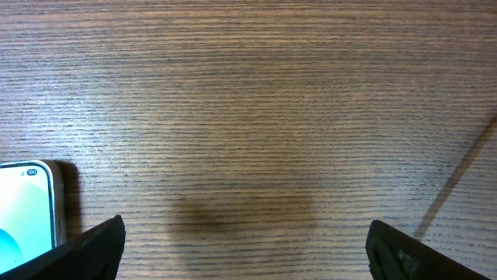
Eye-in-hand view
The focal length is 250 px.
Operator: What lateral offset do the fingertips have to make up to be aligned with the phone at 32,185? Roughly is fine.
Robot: left: 10 centimeters
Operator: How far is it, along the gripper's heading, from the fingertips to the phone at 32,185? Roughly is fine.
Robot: 2 centimeters
